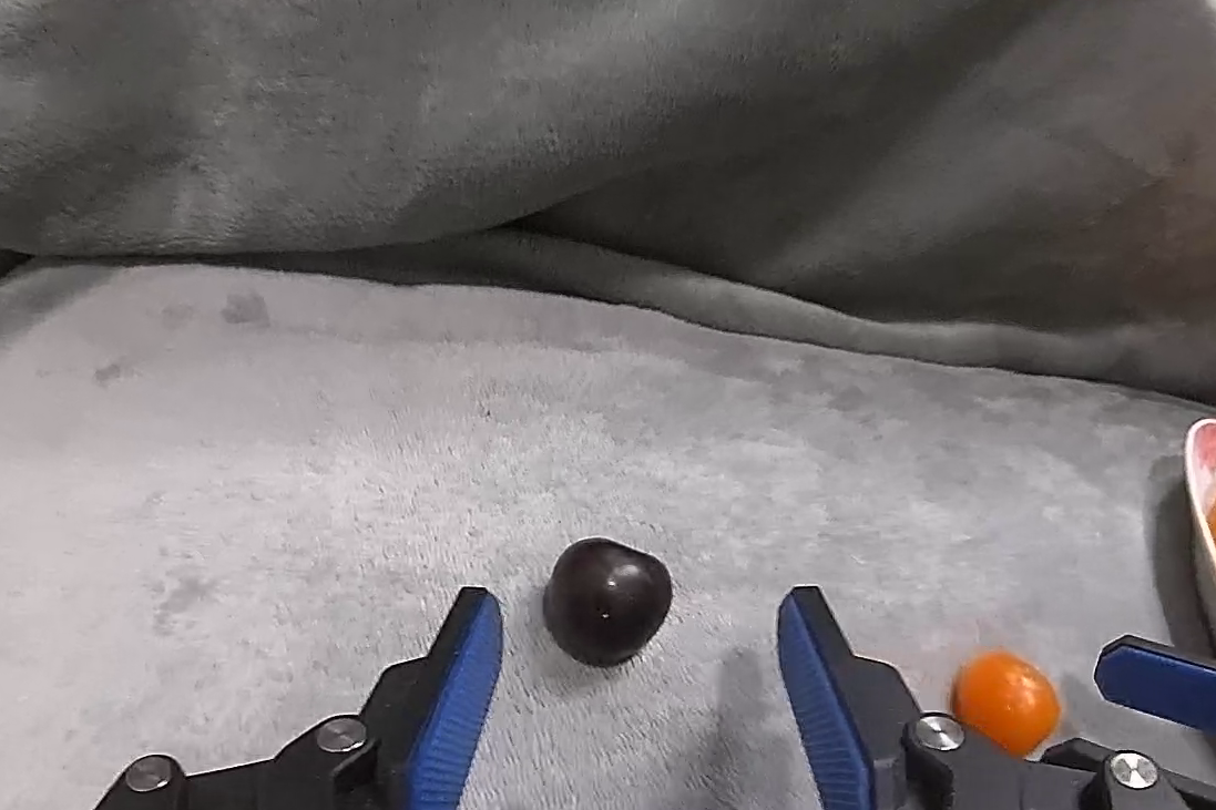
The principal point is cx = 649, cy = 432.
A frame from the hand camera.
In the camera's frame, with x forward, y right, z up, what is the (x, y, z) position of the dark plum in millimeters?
[128, -6, -33]
